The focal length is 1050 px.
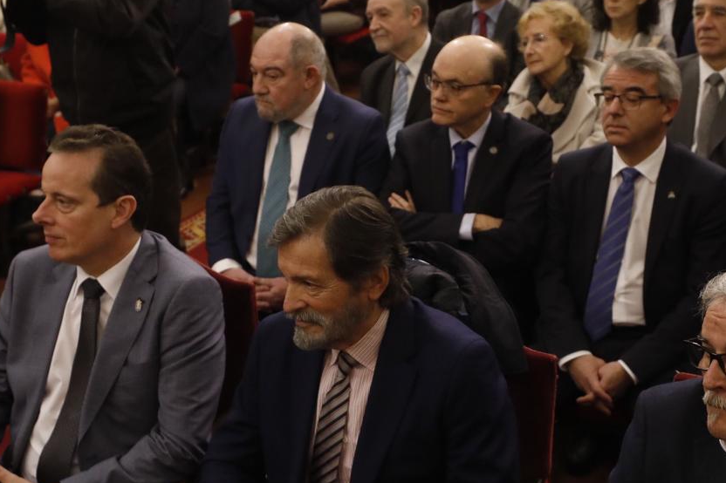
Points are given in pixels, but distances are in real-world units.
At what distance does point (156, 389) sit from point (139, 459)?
179mm

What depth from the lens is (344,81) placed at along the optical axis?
26.0 feet

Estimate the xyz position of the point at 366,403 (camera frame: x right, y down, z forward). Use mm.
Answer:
(8, 320, 2058)

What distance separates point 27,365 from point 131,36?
5.30 ft

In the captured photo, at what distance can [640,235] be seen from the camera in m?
2.91

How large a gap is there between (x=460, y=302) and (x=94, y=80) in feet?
6.71

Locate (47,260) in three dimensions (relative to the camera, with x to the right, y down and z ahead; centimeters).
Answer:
(-72, 5, 247)

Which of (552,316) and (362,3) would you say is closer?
(552,316)

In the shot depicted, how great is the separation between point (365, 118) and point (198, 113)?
2.80 metres

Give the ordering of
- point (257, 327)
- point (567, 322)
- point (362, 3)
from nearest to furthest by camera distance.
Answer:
point (257, 327) → point (567, 322) → point (362, 3)

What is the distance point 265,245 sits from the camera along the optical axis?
3.30m

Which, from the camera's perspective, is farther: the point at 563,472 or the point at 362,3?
the point at 362,3

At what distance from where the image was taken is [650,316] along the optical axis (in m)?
2.89

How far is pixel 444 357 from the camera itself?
6.60ft

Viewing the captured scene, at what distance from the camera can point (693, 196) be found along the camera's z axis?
2.80m

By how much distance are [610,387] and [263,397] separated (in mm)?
1045

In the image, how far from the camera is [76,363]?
7.86ft

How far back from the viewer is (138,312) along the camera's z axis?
2357 millimetres

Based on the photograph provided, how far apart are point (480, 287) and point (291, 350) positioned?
452 mm

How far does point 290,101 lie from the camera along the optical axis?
10.6ft

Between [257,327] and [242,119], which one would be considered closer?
[257,327]

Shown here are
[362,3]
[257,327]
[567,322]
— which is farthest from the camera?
[362,3]

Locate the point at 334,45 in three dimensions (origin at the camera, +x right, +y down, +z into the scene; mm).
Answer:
(-188, -1366, 7427)
